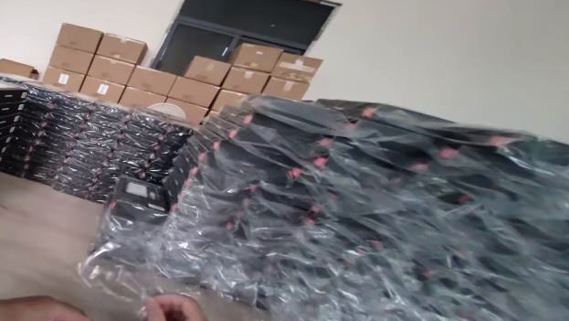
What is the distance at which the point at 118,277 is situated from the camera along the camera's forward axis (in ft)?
1.47

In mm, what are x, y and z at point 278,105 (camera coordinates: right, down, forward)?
(-3, -94, 439)

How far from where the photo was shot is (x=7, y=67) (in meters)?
1.77

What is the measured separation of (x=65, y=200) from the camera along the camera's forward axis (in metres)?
0.62

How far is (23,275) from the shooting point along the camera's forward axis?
0.35 meters

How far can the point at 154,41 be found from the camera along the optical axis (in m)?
2.19

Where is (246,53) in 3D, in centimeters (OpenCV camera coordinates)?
(-20.3, -102.9, 230.3)

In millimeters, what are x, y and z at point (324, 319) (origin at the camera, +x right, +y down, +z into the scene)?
(49, 344, 630)

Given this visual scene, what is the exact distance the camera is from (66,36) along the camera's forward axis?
175.9 centimetres

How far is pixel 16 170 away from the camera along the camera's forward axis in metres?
0.58

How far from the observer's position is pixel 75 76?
6.119 feet

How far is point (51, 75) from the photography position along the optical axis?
6.062 ft

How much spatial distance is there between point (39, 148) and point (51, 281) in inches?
16.89
